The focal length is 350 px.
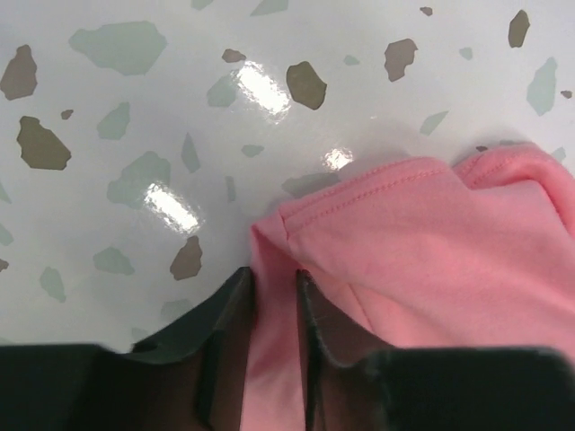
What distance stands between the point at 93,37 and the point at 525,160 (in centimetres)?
17.3

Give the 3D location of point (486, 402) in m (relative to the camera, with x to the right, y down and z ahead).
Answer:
(0.017, 0.016, 0.031)

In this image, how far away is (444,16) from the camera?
137 mm

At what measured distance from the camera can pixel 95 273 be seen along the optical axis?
0.15 metres

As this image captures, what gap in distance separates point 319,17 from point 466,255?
0.11 m

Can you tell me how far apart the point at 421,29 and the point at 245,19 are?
0.227 feet

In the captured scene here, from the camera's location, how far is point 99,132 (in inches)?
5.37

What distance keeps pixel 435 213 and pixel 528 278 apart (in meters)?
0.05

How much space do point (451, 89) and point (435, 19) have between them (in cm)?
2.8

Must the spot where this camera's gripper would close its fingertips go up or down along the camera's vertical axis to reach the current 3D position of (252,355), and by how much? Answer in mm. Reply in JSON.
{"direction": "down", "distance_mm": 34}

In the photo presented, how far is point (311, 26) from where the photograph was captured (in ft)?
0.44

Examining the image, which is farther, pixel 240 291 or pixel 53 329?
pixel 53 329

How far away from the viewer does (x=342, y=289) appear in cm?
14.7

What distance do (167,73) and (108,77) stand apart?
0.02 metres

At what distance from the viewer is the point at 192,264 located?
14.9 centimetres

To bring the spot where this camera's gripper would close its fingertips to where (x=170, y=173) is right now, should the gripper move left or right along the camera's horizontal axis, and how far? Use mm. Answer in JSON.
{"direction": "left", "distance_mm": 42}

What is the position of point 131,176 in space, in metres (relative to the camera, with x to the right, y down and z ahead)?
(-0.065, -0.017, 0.140)

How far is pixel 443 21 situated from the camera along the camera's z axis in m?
0.14

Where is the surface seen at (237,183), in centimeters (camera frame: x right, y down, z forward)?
(-2.3, -1.4, 14.4)

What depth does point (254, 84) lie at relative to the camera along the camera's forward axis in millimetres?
137

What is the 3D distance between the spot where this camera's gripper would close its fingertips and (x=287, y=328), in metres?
0.02

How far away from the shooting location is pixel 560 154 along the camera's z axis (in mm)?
151

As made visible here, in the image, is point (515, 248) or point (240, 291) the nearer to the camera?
point (240, 291)

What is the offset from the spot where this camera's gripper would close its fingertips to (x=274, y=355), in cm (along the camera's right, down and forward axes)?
(0.0, 3.4, 0.1)
